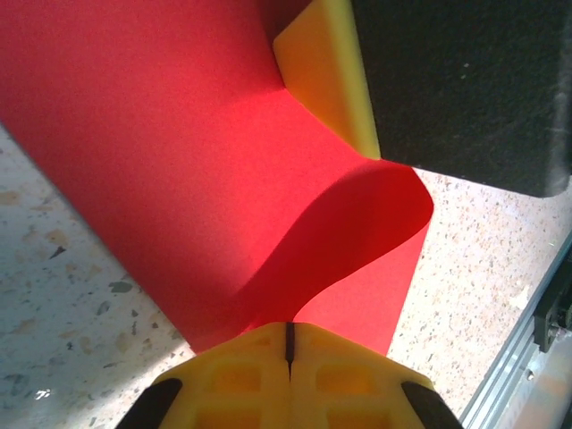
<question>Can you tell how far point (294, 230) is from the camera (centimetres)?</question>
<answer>Somewhere near 11.4 cm.</answer>
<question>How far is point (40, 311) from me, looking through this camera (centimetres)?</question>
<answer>Point (40, 311) sits about 7.3 cm away.</answer>
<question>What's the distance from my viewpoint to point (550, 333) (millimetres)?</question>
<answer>Close to 349 mm.</answer>
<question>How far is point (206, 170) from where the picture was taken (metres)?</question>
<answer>That's 0.090 m.</answer>
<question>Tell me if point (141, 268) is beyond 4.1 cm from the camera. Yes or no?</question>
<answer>Yes.</answer>
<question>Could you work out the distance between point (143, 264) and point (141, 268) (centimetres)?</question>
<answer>Looks like 0.1 cm.</answer>
